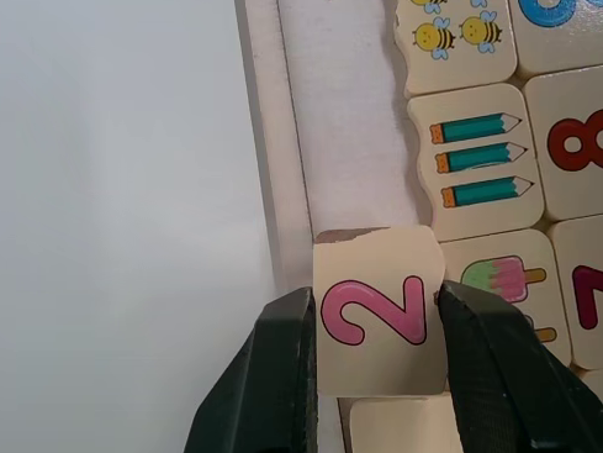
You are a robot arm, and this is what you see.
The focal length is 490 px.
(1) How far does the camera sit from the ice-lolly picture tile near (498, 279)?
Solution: 4in.
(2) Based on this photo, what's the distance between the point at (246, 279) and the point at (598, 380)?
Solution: 3in.
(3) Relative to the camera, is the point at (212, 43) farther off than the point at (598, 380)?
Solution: Yes.
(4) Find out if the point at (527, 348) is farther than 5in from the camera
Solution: No.
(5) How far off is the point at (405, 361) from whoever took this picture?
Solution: 4in.
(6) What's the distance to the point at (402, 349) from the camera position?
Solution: 4in.
